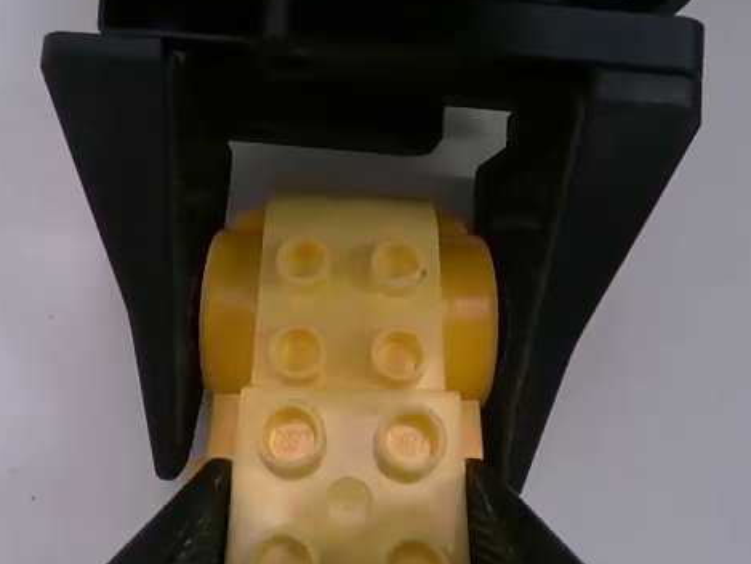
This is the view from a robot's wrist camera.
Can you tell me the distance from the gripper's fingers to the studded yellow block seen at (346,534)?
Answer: Looks like 1.2 cm.
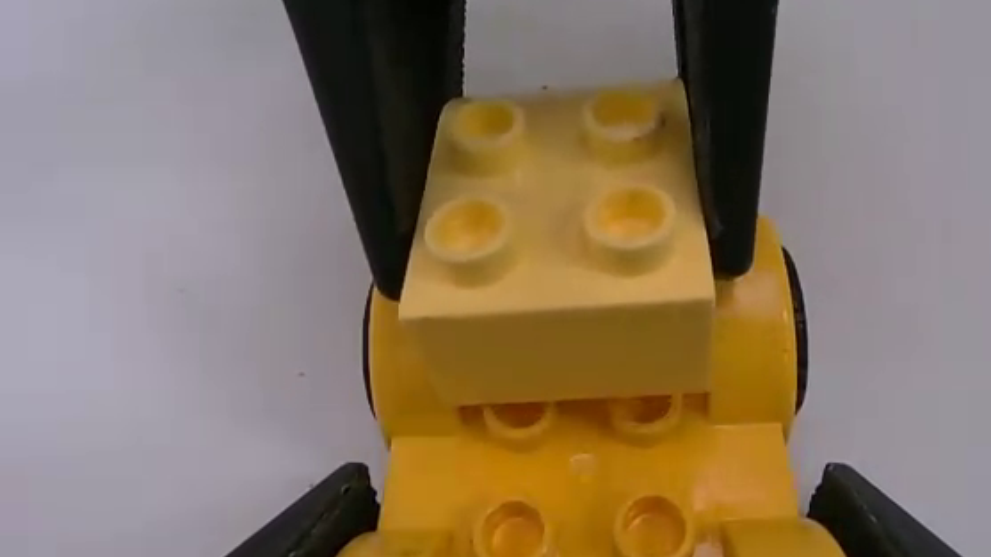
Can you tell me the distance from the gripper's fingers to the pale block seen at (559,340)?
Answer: Looks like 3.1 cm.
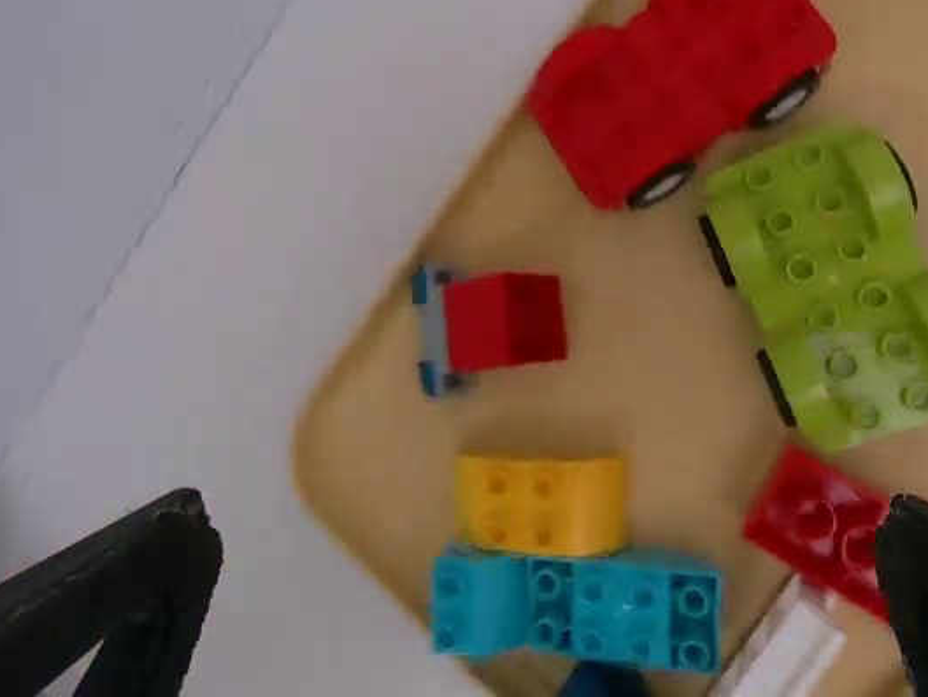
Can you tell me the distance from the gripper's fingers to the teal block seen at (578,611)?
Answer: Looks like 16.0 cm.
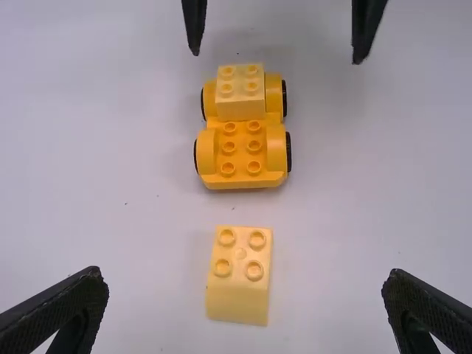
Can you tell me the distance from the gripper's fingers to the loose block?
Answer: Looks like 5.5 cm.
